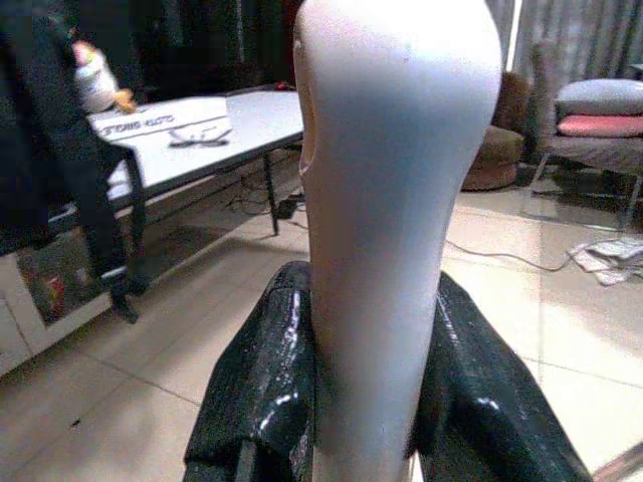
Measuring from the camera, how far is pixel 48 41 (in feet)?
1.42

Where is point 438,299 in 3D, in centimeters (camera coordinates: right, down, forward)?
(2.0, 1.0, 7.0)

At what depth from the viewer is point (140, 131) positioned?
933 mm

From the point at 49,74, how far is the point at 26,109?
0.05 meters

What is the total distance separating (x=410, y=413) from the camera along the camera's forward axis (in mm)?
68

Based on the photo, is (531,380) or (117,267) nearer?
(531,380)

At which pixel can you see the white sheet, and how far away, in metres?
(162, 126), 0.973 metres

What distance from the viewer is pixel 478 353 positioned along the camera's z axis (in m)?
0.06

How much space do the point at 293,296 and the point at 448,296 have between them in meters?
0.03

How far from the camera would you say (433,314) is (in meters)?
0.06

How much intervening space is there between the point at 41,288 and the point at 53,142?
2.821 ft

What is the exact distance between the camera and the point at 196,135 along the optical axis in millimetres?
872

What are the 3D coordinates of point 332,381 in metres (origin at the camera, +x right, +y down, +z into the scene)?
(0.001, 0.023, 0.066)

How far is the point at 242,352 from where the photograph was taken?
6.2 centimetres

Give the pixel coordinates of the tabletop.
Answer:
[251,111]

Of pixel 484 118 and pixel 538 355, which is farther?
pixel 538 355

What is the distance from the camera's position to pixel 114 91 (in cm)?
62.7

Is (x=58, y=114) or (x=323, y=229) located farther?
(x=58, y=114)
